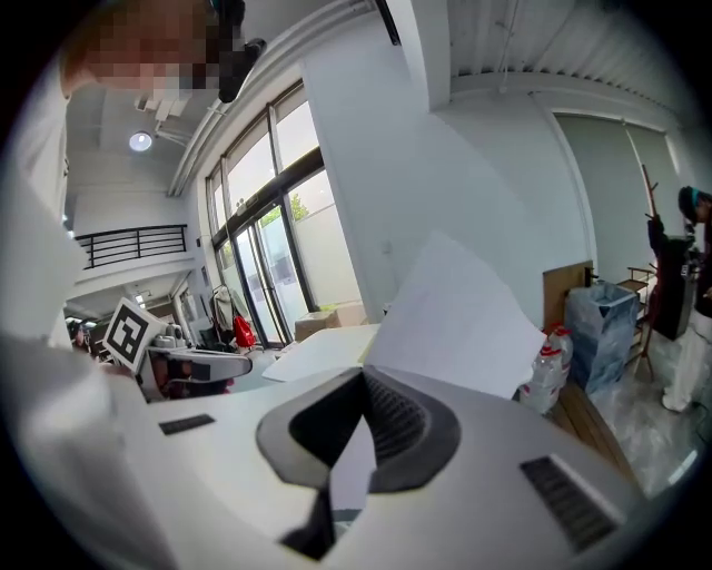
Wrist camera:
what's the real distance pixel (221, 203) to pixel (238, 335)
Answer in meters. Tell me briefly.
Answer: The 3D distance between pixel (221, 203) and pixel (238, 335) comes to 3.08 m.
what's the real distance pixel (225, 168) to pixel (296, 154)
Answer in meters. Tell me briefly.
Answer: The 3D distance between pixel (225, 168) and pixel (296, 154) comes to 2.47 m.
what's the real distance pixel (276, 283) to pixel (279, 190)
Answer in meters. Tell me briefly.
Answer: The 3D distance between pixel (276, 283) and pixel (279, 190) comes to 1.48 m.
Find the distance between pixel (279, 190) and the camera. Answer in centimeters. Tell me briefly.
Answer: The z-distance from the camera to pixel (279, 190) is 221 cm.
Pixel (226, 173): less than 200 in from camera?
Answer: Yep
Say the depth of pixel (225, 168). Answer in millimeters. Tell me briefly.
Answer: The camera sees pixel (225, 168) at a depth of 2845 mm.
